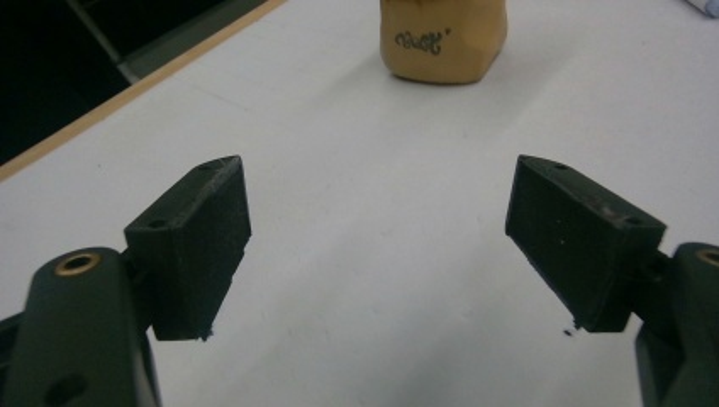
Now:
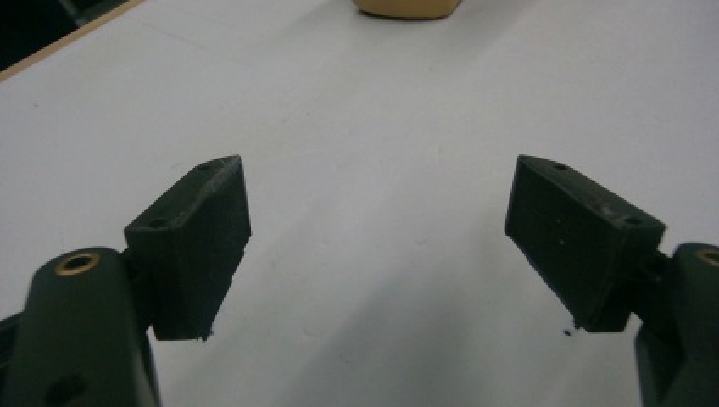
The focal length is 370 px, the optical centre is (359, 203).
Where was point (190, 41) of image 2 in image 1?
[235, 103]
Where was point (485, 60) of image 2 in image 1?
[517, 126]
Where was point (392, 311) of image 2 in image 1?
[440, 384]
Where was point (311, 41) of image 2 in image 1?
[348, 105]
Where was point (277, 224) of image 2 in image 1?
[325, 291]
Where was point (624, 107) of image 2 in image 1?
[658, 178]
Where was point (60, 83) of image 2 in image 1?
[119, 143]
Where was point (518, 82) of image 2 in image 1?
[550, 150]
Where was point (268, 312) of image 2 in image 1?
[322, 381]
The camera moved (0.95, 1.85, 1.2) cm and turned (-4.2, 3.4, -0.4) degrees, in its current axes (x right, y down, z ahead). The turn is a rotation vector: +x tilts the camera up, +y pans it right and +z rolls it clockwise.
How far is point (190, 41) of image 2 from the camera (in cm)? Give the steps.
Same point in image 1: (235, 103)
Lens distortion: small
Corrected for the turn = (235, 103) rotated by (4.2, -3.4, 0.4) degrees = (208, 70)
Parallax in y = 70 − 41 = 29 px
Pixels from centre = 70 − 203 = -133 px
Depth = (focal length × move down − pixels from centre × move ahead) / parallax = (370 × 1.85 − (-133) × 1.2) / 29 = (684.5 − (-159.6)) / 29 = 844.1 / 29 = 29.1 cm
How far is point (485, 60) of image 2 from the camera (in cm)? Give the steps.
Same point in image 1: (517, 126)
Lens distortion: small
Corrected for the turn = (517, 126) rotated by (4.2, -3.4, 0.4) degrees = (495, 100)
Parallax in y = 100 − 60 = 40 px
Pixels from centre = 100 − 203 = -103 px
Depth = (focal length × move down − pixels from centre × move ahead) / parallax = (370 × 1.85 − (-103) × 1.2) / 40 = (684.5 − (-123.6)) / 40 = 808.1 / 40 = 20.2 cm
